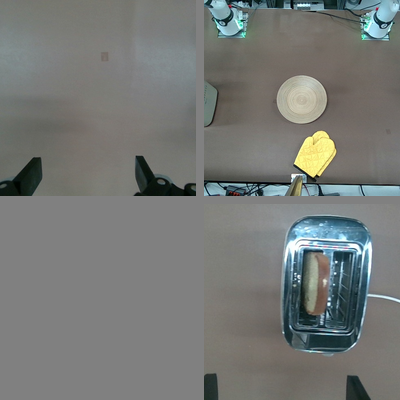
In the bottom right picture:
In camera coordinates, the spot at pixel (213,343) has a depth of sixty-one centimetres.
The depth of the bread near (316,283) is thirty-four centimetres.
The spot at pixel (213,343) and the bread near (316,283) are forty-one centimetres apart.
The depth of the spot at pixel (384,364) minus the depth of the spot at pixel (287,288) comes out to twenty-three centimetres.
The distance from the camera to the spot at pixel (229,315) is fifty-nine centimetres.
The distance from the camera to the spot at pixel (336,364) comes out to sixty-two centimetres.
